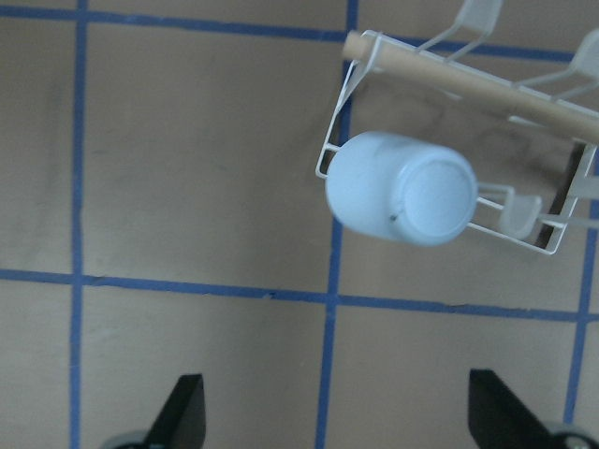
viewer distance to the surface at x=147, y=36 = 15.0 inches
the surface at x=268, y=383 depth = 16.3 inches
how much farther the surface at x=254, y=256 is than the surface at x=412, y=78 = 7.1 inches
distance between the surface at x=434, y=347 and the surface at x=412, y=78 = 11.0 inches
